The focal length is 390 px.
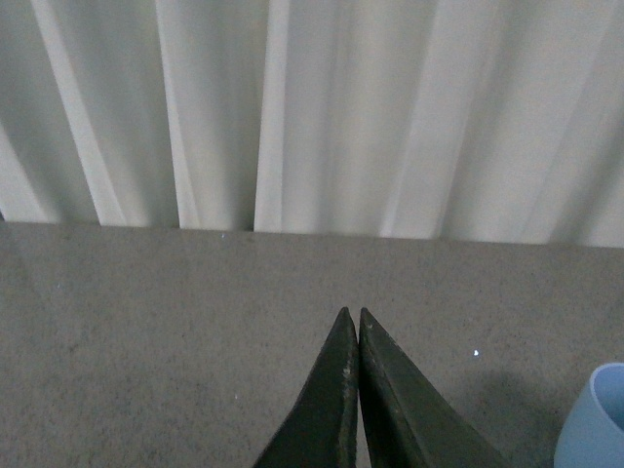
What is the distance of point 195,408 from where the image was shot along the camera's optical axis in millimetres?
365

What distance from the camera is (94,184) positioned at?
0.580 m

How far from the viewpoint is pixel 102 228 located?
627mm

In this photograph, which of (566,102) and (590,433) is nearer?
(590,433)

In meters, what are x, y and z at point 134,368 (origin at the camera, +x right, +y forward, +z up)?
(-0.184, 0.401, -0.133)

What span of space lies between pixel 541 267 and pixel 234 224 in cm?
47.8

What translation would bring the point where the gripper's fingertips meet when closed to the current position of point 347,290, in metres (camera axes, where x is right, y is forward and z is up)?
(0.039, 0.418, -0.046)

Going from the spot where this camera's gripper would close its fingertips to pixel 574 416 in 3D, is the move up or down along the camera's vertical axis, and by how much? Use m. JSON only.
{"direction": "down", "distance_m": 0.114}

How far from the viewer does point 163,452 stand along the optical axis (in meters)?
0.328

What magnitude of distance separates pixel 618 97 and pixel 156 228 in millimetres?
693

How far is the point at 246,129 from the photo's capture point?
564mm

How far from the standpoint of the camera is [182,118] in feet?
1.654

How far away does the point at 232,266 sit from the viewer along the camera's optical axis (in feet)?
1.822

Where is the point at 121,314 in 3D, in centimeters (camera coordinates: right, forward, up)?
(-22.9, 46.6, -9.0)

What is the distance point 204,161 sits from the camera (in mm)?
552

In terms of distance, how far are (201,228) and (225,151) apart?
0.477ft

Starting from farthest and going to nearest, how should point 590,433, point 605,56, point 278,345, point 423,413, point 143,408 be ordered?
point 605,56 > point 278,345 > point 143,408 > point 590,433 > point 423,413

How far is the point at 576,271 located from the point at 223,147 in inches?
21.66

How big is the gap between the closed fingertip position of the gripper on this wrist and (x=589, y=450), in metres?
0.291

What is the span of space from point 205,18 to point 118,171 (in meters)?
0.251

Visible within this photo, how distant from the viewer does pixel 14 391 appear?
373 mm

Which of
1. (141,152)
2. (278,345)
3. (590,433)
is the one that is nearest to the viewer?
(590,433)

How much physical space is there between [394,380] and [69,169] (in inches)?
26.29

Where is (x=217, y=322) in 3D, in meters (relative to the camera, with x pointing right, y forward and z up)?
(-0.111, 0.461, -0.098)

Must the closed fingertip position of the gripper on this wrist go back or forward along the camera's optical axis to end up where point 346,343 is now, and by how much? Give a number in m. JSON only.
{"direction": "back", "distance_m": 0.019}

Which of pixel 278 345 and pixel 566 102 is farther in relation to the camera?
pixel 566 102

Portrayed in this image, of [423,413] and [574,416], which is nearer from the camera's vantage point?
[423,413]
